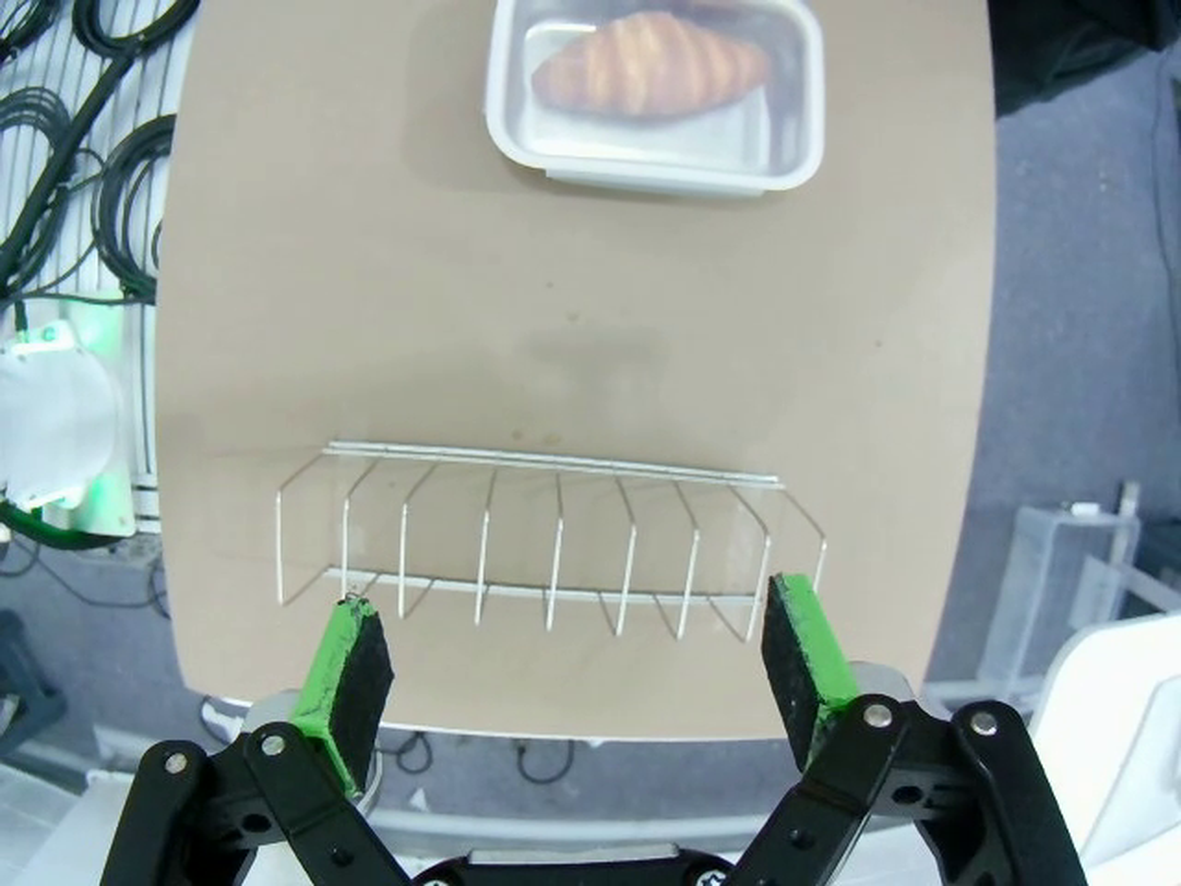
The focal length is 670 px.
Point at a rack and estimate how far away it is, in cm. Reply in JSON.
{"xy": [489, 525], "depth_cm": 43.4}
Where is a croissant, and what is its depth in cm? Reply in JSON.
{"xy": [650, 63], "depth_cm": 34.0}
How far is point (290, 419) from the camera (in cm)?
42.0
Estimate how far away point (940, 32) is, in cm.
39.5
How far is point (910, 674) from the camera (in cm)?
46.0
